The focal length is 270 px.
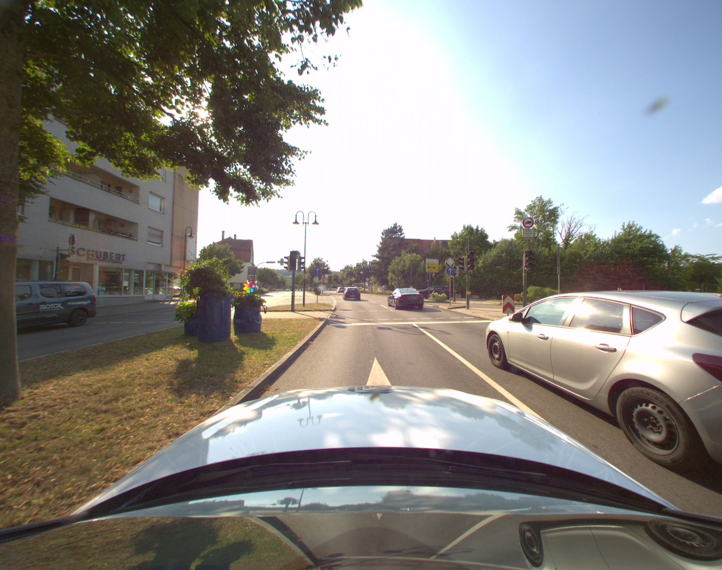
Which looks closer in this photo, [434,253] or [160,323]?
[160,323]

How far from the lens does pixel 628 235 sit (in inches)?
1032

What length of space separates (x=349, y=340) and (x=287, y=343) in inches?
67.0

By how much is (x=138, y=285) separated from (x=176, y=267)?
3454mm

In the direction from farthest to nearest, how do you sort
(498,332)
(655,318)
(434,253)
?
(434,253) > (498,332) > (655,318)

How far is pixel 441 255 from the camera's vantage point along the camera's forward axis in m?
57.3

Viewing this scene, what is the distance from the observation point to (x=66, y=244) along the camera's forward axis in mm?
15323

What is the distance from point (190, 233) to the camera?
25877mm

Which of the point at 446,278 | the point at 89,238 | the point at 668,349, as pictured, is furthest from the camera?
the point at 446,278

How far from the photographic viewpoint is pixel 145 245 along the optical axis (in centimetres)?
2082

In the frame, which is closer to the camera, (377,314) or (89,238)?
(377,314)

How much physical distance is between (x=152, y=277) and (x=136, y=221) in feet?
15.7

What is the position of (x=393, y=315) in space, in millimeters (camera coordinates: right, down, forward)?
(1387, 1627, 13713)

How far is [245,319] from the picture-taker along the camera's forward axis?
8065mm

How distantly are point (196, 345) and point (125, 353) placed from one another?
1266 mm

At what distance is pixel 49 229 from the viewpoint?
1446 centimetres

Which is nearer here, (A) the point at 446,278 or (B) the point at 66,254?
(B) the point at 66,254

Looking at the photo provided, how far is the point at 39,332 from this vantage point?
31.2ft

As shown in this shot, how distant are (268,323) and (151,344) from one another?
13.8 feet

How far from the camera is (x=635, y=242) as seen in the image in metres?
25.1

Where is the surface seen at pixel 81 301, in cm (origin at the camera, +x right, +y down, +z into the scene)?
(-1137, 71, 1078)

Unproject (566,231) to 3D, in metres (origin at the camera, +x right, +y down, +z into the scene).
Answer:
(40.56, -10.39, 54.68)

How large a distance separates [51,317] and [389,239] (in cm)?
5130
